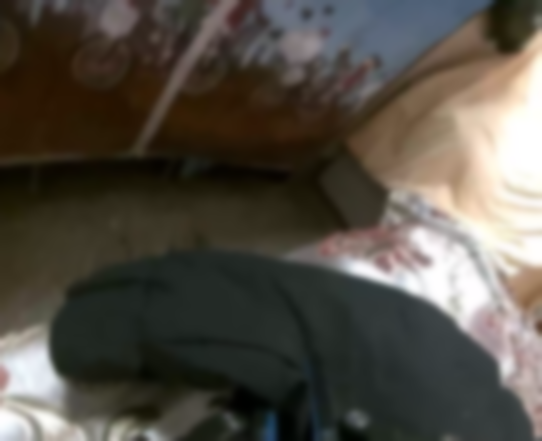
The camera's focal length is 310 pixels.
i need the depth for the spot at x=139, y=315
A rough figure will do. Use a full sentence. The camera depth at the spot at x=139, y=315 is 110 millimeters.
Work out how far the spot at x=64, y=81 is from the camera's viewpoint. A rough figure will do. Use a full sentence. The z-distance from the camera to the spot at x=64, y=81 is 338 millimeters.
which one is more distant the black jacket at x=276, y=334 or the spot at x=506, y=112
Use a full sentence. Depth comparison of the black jacket at x=276, y=334 and the spot at x=506, y=112: the farther is the spot at x=506, y=112.
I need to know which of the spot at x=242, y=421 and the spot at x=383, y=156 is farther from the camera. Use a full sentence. Comparing the spot at x=383, y=156 and the spot at x=242, y=421, the more distant object is the spot at x=383, y=156.
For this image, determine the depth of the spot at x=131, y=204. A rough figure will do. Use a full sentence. Looking through the camera, the spot at x=131, y=204 is about 689 millimeters away.
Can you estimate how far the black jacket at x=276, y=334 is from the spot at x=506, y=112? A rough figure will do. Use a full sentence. The spot at x=506, y=112 and the black jacket at x=276, y=334 sit about 1313 millimeters from each other.
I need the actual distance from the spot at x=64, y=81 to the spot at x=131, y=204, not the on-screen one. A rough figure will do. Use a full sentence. The Euclidean distance from the spot at x=64, y=81 to the spot at x=131, y=204 measures 392 millimeters.
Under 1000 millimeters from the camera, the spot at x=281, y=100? Yes
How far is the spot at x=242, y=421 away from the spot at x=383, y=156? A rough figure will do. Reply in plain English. Straight-line distance, the spot at x=242, y=421 to the spot at x=383, y=156: 1133 millimeters.
